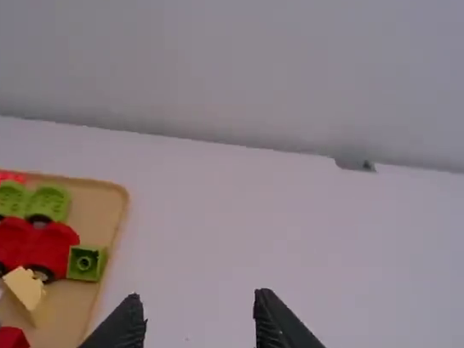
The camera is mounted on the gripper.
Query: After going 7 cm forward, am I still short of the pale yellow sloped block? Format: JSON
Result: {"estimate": true}
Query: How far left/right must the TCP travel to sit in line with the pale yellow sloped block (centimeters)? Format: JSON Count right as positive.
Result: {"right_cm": -15.8}
